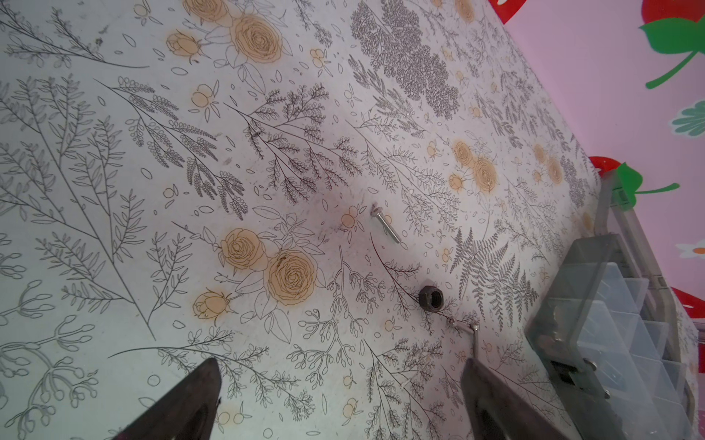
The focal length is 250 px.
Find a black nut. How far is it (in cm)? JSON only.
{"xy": [431, 301], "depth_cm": 24.0}
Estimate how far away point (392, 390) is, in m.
0.210
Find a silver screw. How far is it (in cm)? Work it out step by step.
Pixel: (375, 213)
Endpoints: (372, 206), (394, 241)
Size in pixels = sqrt((394 - 372)^2 + (241 - 206)^2) = 41 px
Physical size: about 3.8 cm
Depth = focal length * physical size / size in pixels = 250 * 3.8 / 41 = 23.2 cm
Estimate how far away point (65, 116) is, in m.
0.146
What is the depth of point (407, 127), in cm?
26.0
